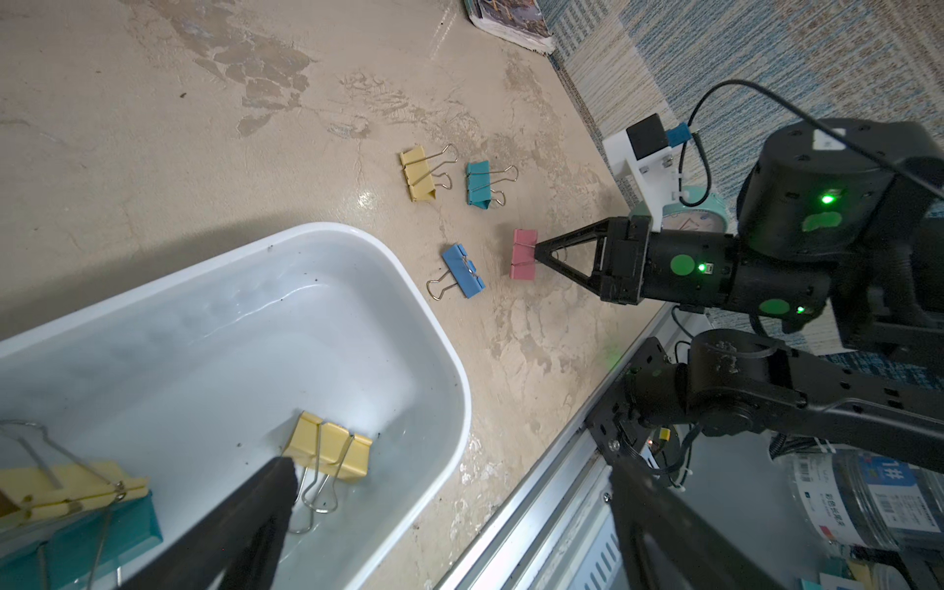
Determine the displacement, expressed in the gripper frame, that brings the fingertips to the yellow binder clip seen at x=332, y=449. left 7.8 cm, down 9.3 cm, forward 8.1 cm
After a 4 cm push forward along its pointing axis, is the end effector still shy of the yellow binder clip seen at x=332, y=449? yes
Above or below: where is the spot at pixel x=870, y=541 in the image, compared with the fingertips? below
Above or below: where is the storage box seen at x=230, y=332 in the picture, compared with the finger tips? above
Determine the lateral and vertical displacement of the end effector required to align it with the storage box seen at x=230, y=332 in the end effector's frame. left 14.4 cm, down 3.2 cm
